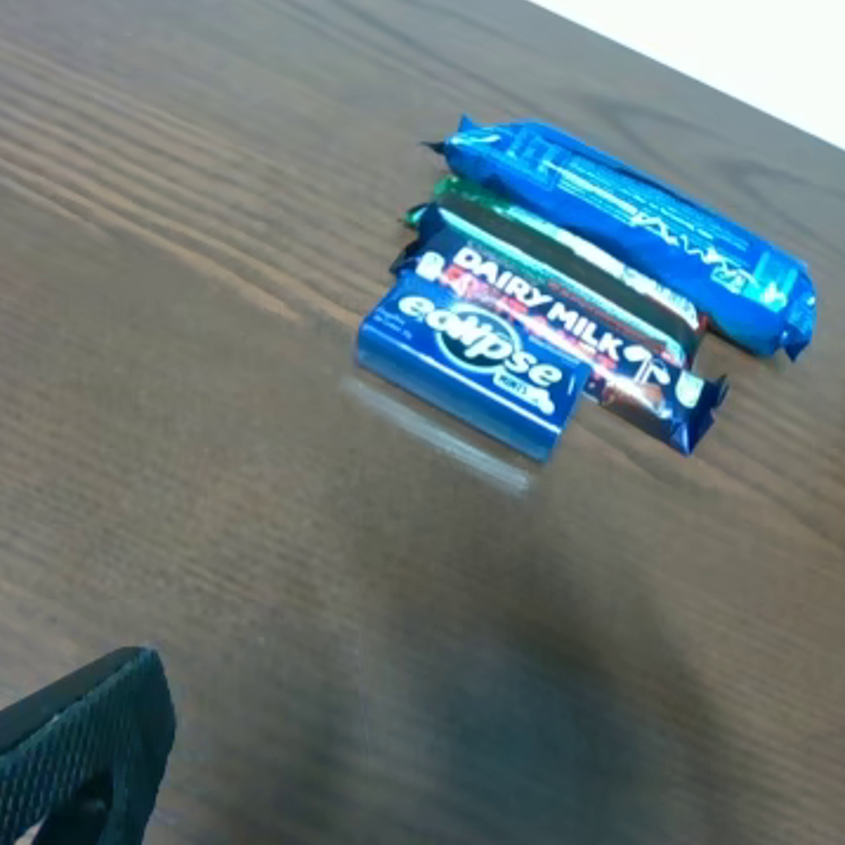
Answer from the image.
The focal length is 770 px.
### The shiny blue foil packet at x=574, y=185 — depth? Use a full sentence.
From where the picture was taken, the shiny blue foil packet at x=574, y=185 is about 13 inches away.

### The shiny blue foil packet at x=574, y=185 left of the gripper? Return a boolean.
False

